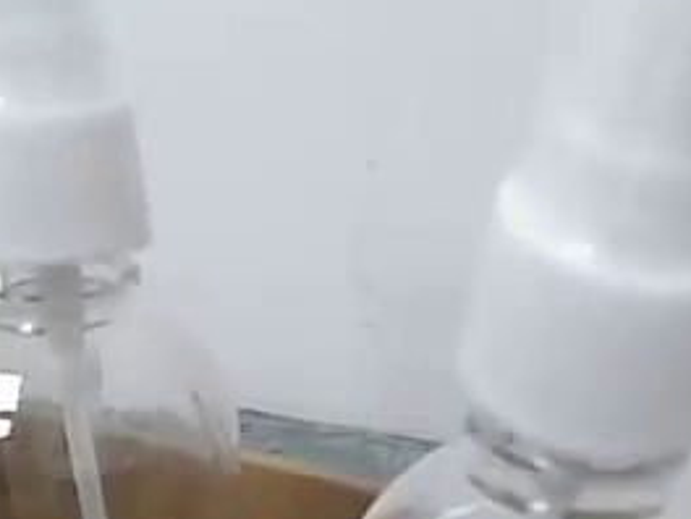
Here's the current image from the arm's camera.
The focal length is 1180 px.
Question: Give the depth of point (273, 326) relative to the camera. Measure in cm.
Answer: 36.9 centimeters.

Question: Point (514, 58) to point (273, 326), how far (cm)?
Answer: 11.1 centimeters.

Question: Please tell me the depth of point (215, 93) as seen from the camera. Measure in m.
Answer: 0.356 meters.

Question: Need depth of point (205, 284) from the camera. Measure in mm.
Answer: 374 millimeters.

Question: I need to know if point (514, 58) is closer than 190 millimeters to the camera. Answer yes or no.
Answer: No.

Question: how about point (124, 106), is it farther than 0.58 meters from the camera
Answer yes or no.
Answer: No.

